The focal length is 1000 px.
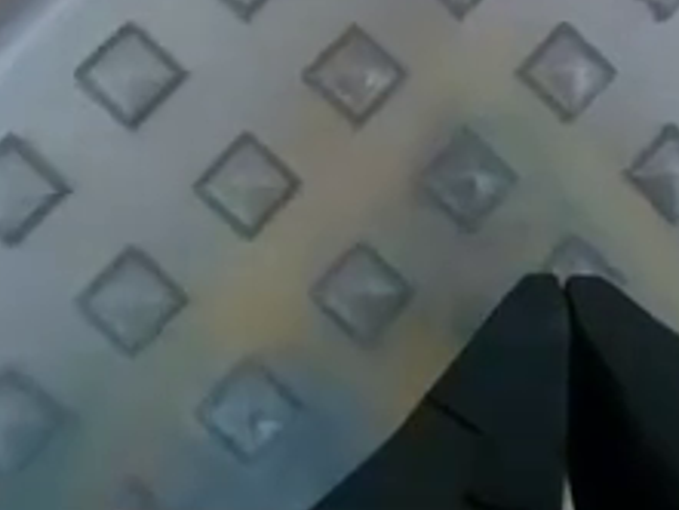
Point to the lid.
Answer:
(563,173)

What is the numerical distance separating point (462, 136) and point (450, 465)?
0.178ft

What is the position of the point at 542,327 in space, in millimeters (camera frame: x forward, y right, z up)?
(92, 19, -7)

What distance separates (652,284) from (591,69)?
26 mm

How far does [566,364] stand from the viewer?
0.084m

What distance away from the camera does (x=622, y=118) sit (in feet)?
0.371

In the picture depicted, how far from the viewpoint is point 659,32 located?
0.370 feet

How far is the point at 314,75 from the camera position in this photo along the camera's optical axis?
0.374 feet

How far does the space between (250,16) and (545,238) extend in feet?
0.139

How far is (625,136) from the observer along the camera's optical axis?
0.371 feet

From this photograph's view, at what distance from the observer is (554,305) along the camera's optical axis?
98mm

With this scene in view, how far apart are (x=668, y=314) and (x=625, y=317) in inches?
0.90

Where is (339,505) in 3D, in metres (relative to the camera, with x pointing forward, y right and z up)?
(0.063, 0.000, -0.015)

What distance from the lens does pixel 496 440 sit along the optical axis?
0.070 m

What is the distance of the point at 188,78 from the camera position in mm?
114
